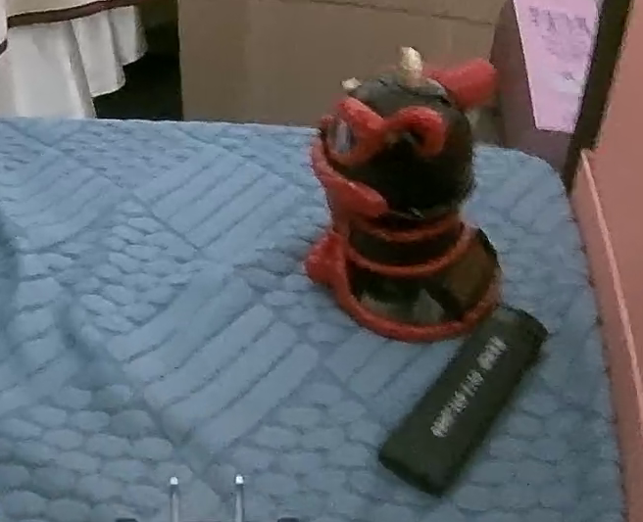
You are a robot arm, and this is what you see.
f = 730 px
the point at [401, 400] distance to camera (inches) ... 10
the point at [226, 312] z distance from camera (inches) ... 11
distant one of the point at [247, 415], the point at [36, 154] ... point at [36, 154]
